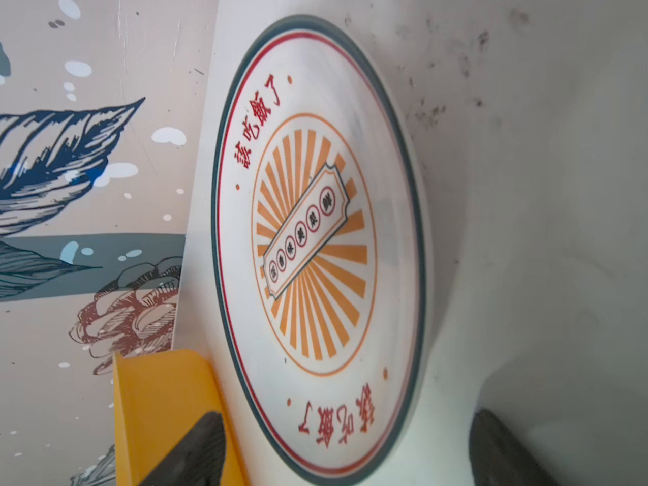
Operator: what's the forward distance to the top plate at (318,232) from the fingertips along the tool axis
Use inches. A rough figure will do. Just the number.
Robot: 3
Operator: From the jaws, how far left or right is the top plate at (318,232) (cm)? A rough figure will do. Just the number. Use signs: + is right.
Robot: -1
